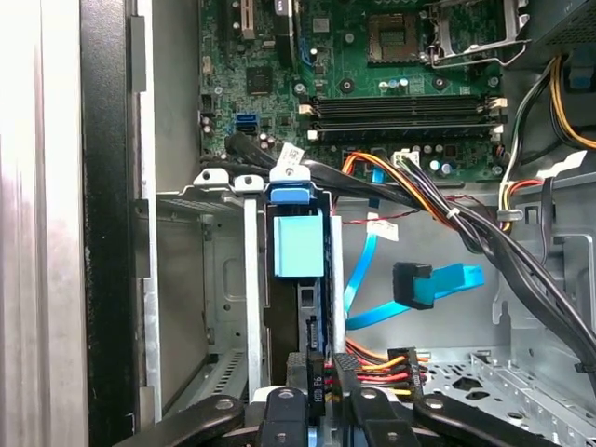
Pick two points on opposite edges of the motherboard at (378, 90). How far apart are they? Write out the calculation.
Physical size ≈ 24.3 cm
Edges: (200, 90), (500, 90)
Apparent size = 500 − 200 = 300 px
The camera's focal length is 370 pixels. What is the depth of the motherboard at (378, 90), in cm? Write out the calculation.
Depth = focal length × physical size / apparent size = 370 × 24.3 / 300 = 30.0 cm
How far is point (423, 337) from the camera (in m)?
0.31
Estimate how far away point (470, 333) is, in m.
0.31
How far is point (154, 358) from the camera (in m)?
0.15
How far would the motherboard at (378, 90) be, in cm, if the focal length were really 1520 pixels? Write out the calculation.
Depth = focal length × physical size / apparent size = 1520 × 24.3 / 300 = 123.1 cm
